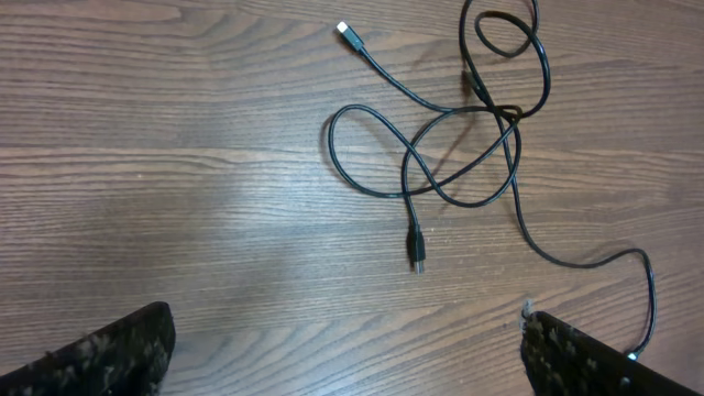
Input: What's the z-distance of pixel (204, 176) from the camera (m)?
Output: Looks like 0.307 m.
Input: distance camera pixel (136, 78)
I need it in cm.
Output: About 29.4 cm from the camera.
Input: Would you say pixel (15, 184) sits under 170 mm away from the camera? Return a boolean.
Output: false
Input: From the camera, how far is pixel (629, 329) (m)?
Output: Close to 0.448 m.
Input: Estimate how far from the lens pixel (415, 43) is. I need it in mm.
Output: The camera is 373 mm from pixel (415, 43).
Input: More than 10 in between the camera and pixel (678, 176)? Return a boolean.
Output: true
